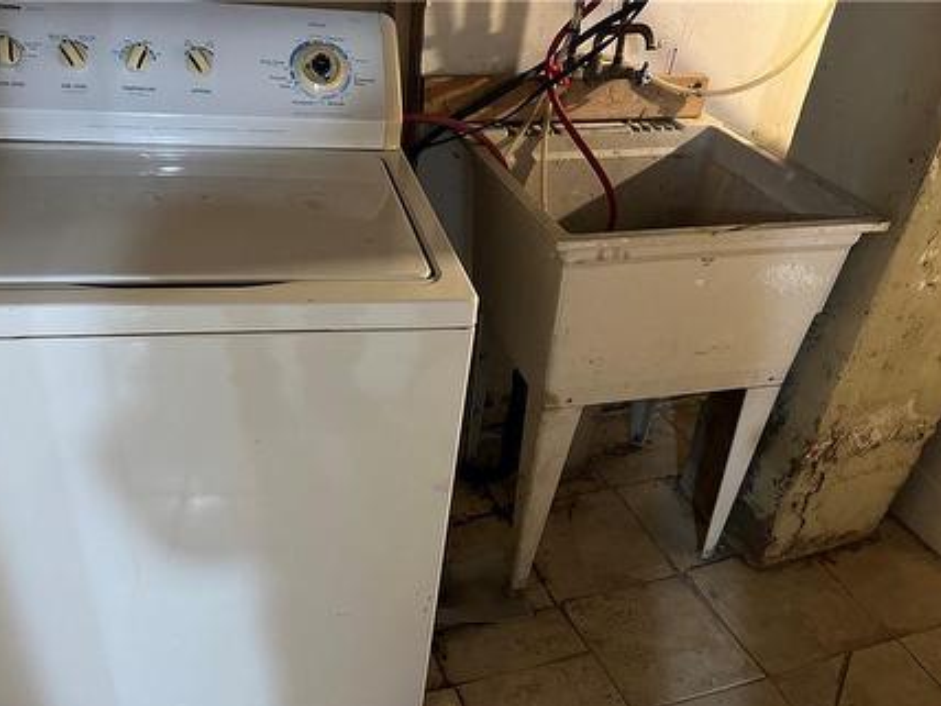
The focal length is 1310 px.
<question>Which is the more distant of the washer lid at pixel [165, 218] and the beige floor tile at pixel [788, 612]? Format: JSON</question>
<answer>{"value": "beige floor tile"}</answer>
<question>Out of the white laundry tub at pixel [649, 284] and the stained floor tile at pixel [660, 643], which one is the farther away? Format: JSON</question>
<answer>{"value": "stained floor tile"}</answer>
<question>For this image, is the surface at [570, 251] less than 88 centimetres away from the camera? Format: JSON</question>
<answer>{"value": false}</answer>
<question>Compute the depth difference, the surface at [475, 130] minus the surface at [181, 218]. Answer in centimetres. Format: JSON</question>
<answer>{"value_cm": 43}</answer>
<question>What's the distance to the surface at [840, 111] from the camera position, in centimetres? Format: JSON</question>
<answer>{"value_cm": 214}</answer>
